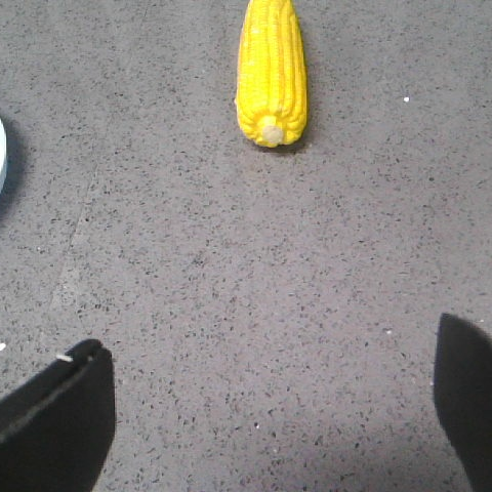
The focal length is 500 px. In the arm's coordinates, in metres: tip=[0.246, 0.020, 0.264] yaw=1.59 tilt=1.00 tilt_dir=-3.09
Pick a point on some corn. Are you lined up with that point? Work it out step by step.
Corn: pixel (272, 87)
Spot straight below the gripper: below the image
Gap right in the image ≈ -0.005 m
Gap up in the image ≈ 0.237 m
Image right, in the arm's axes = (cos(yaw), sin(yaw)) = (cos(1.59), sin(1.59)) = (-0.019, 1.000)
Image up, in the arm's axes = (-sin(yaw), cos(yaw)) = (-1.000, -0.019)
Move = gap right × image right + gap up × image up = -0.005 × (-0.019, 1.000) + 0.237 × (-1.000, -0.019) = (-0.237, -0.010) m
New position = tip + move = (0.246, 0.020) + (-0.237, -0.010) = (0.009, 0.010) m
Length of the move = √((-0.237)² + (-0.010)²) = 0.237 m
Lined up (within 0.02 m)? 0.237 ≥ 0.02, so no
